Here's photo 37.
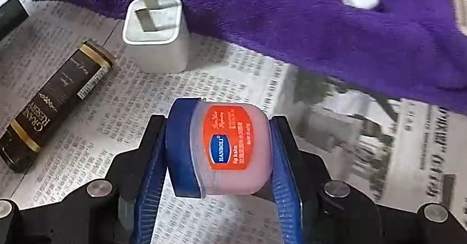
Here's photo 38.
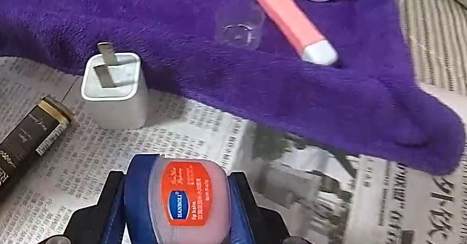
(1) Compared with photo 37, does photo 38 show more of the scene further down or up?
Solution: up
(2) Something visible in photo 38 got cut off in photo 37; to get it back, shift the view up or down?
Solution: up
